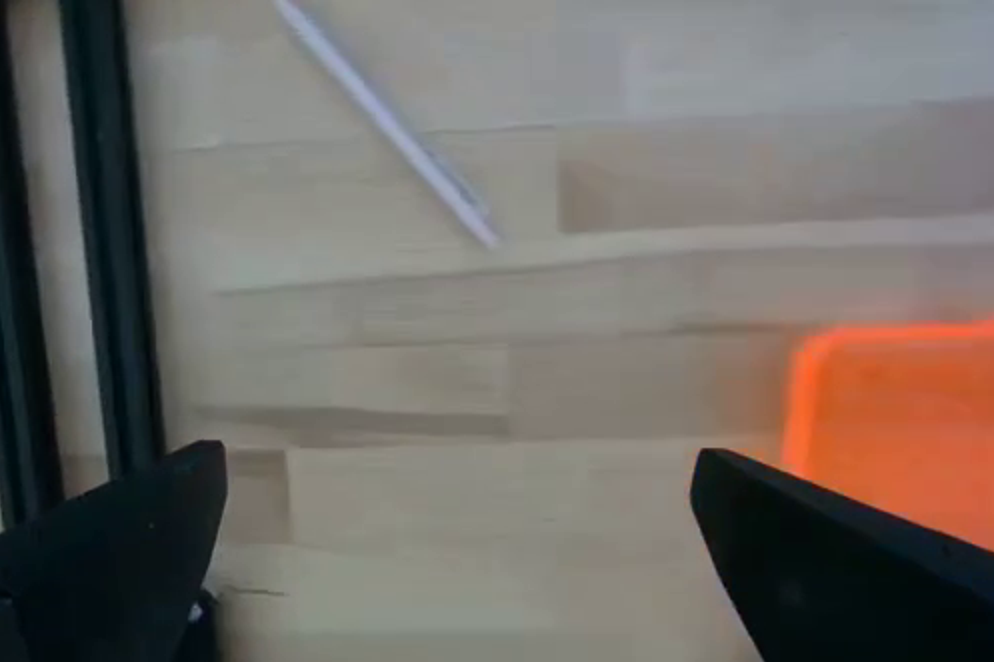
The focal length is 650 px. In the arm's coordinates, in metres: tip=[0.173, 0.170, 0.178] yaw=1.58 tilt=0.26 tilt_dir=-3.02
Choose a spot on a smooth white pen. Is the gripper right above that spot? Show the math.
Smooth white pen: pixel (465, 203)
Going straight down, the gripper lands at: (439, 369)
Offset right in the picture ≈ 0.012 m
Offset up in the picture ≈ 0.075 m
Picture right, in the arm's axes = (cos(yaw), sin(yaw)) = (cos(1.58), sin(1.58)) = (-0.009, 1.000)
Picture up, in the arm's axes = (-sin(yaw), cos(yaw)) = (-1.000, -0.009)
Move = offset right × picture right + offset up × picture up = 0.012 × (-0.009, 1.000) + 0.075 × (-1.000, -0.009) = (-0.075, 0.011) m
New position = tip + move = (0.173, 0.170) + (-0.075, 0.011) = (0.098, 0.181) m
Length of the move = √((-0.075)² + 0.011²) = 0.076 m
Lined up (within 0.02 m)? 0.076 ≥ 0.02, so no
